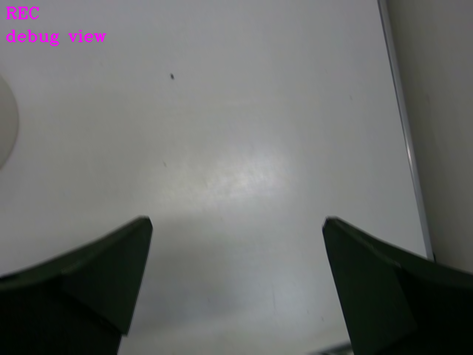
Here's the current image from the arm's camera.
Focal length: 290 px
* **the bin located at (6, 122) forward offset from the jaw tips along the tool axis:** 0.136 meters
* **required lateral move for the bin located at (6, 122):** left
